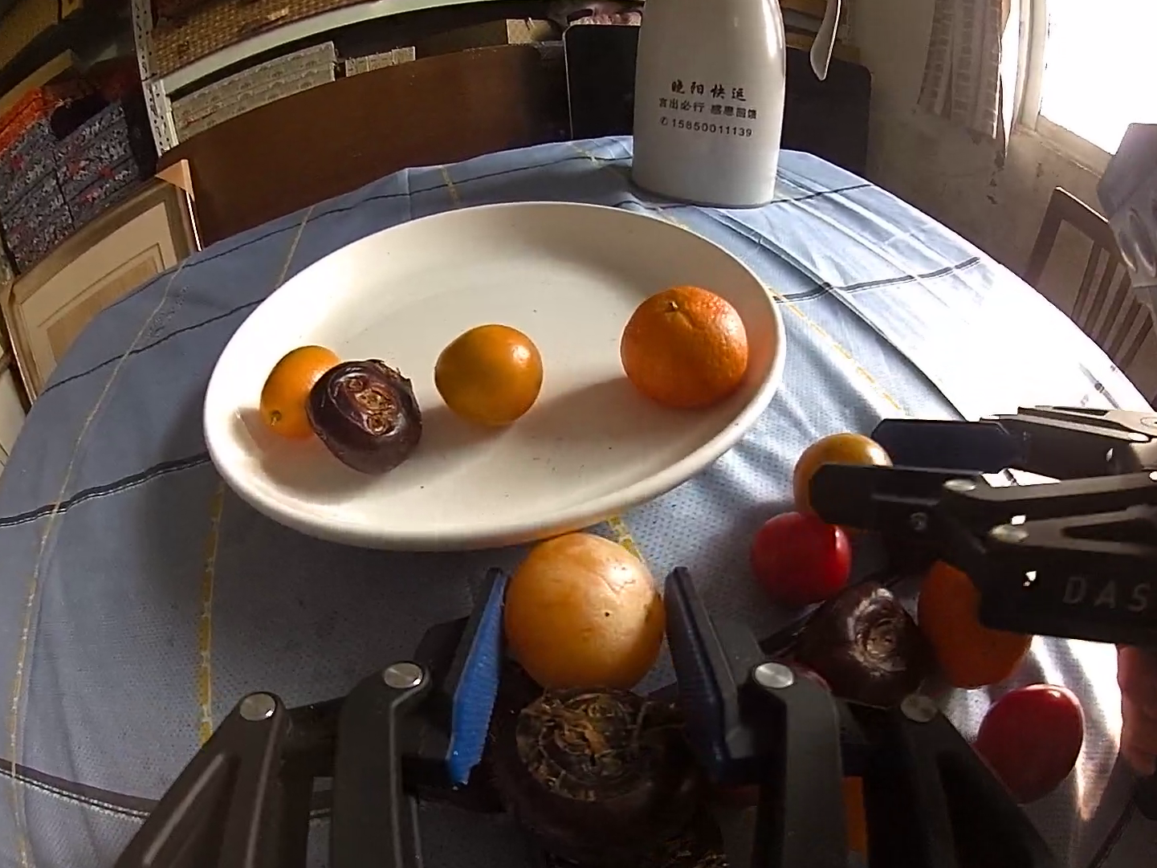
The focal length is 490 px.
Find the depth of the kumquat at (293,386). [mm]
162 mm

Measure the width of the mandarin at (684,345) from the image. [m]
0.047 m

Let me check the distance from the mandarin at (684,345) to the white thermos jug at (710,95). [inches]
11.8 in

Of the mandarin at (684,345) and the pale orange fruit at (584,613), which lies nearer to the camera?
the pale orange fruit

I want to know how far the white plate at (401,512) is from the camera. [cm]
15.2 cm

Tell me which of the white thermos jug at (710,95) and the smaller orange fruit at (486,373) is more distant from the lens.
the white thermos jug

